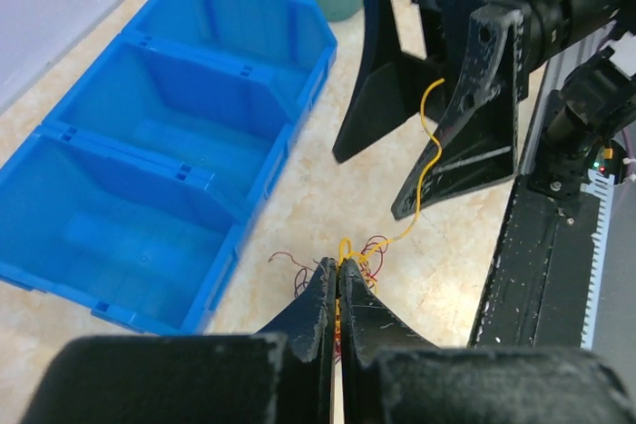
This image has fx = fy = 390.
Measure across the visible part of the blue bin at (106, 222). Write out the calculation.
Physical size ≈ 24.9 cm
Edge pixels: (64, 97), (268, 195)
Apparent size = √((268 − 64)² + (195 − 97)²) = 226 px
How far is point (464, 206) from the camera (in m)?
0.53
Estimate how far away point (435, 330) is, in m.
0.46
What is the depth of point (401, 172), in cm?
54.9
